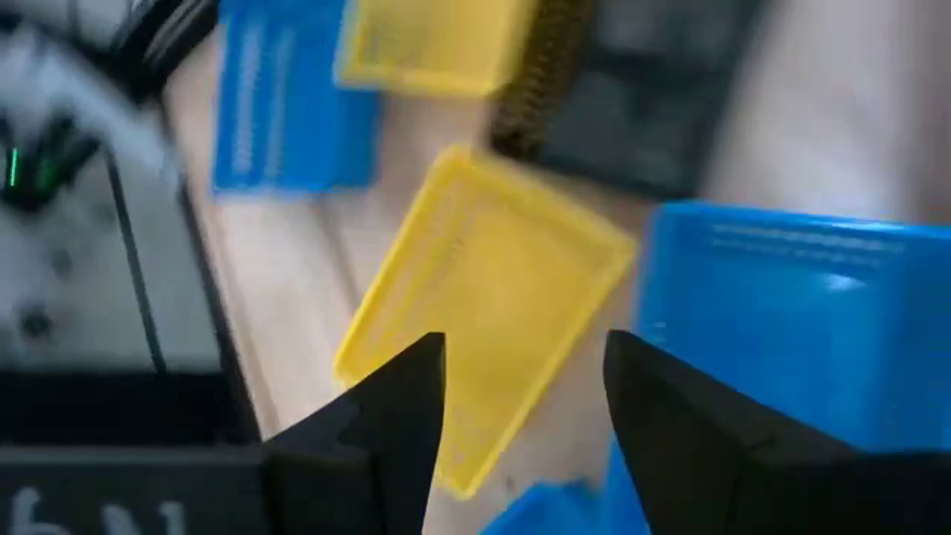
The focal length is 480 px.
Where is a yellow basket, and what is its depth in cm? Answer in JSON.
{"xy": [507, 265], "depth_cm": 29.8}
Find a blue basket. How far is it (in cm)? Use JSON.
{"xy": [294, 124], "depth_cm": 38.8}
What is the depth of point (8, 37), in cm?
39.1
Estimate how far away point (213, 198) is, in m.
0.441
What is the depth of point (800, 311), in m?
0.227
